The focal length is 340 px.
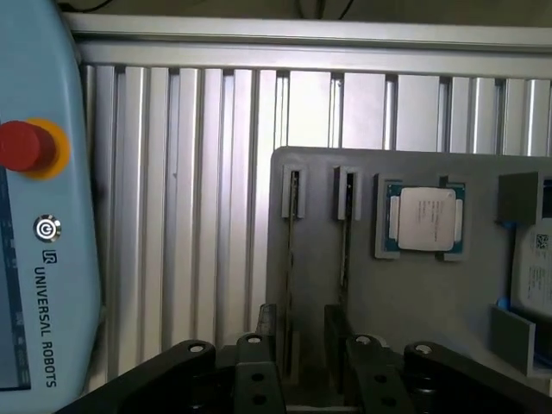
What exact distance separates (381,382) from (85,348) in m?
0.207

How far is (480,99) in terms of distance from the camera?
24.6cm

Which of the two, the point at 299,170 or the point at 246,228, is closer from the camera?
the point at 299,170

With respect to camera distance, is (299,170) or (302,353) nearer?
(299,170)

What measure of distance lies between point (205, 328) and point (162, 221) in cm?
8.5

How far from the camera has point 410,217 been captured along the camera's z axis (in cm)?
22.7

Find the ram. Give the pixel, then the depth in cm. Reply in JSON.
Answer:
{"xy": [293, 251], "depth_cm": 24.2}

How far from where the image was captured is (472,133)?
24.7 cm

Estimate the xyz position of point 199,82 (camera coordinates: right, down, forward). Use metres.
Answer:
(-0.055, -0.094, 0.247)

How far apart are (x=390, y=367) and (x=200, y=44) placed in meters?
0.244

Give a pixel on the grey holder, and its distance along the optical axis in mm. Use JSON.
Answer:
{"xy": [415, 319], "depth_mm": 241}

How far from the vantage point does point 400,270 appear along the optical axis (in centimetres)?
24.0

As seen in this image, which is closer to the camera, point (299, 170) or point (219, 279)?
point (299, 170)

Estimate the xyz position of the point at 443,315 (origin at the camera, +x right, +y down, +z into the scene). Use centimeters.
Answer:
(12.0, 7.5, 24.1)

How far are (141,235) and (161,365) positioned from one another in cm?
17.4

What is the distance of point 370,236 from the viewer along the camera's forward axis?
0.240 meters

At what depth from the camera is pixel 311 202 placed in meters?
0.241

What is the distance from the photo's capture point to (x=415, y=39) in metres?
0.243

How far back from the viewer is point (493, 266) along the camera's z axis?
0.240 meters
